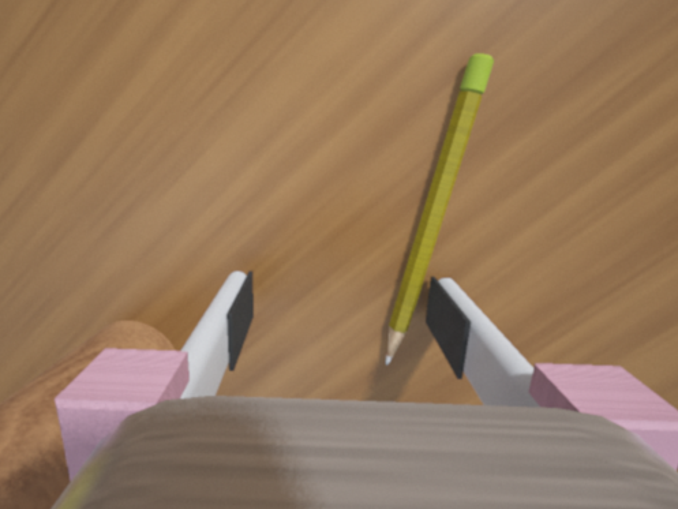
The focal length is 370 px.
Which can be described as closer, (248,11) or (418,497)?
(418,497)

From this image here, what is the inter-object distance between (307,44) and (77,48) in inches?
3.43

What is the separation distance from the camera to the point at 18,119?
0.441 ft

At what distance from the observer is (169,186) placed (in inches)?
5.55

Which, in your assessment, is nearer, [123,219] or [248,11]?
[248,11]

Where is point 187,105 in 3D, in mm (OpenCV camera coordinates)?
(-58, -56, 132)

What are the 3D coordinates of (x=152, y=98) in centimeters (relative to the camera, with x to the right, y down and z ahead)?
(-7.2, -5.9, 13.2)

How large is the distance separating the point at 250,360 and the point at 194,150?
9.2 cm

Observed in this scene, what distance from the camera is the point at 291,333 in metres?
0.158

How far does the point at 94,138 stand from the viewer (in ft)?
0.446

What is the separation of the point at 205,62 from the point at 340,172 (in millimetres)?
64

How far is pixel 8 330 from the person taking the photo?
0.531 feet

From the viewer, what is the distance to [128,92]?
131mm

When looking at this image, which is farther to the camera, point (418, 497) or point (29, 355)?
point (29, 355)

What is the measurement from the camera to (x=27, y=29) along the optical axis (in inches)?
4.92

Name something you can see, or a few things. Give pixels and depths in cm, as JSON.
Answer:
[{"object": "pencil", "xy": [439, 195], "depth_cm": 13.3}]

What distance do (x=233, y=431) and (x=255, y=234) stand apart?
10.6 centimetres

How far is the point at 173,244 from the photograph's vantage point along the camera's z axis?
0.485 ft
